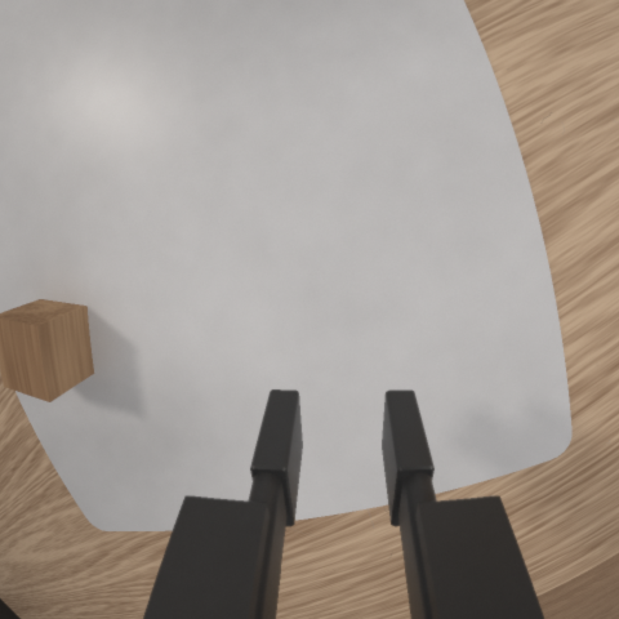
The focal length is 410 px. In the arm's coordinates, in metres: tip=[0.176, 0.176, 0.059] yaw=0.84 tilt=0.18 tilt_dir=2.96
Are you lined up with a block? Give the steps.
Block: pixel (44, 347)
Where the gripper would land: (356, 347)
Error right in the image ≈ -0.141 m
Error up in the image ≈ 0.004 m
Image right, in the arm's axes = (cos(yaw), sin(yaw)) = (cos(0.84), sin(0.84)) = (0.667, 0.745)
Image up, in the arm's axes = (-sin(yaw), cos(yaw)) = (-0.745, 0.667)
Move = error right × image right + error up × image up = -0.141 × (0.667, 0.745) + 0.004 × (-0.745, 0.667) = (-0.097, -0.102) m
Target = tip + move = (0.176, 0.176) + (-0.097, -0.102) = (0.079, 0.074) m
Length of the move = √((-0.097)² + (-0.102)²) = 0.141 m
Lined up (within 0.02 m)? 0.141 ≥ 0.02, so no
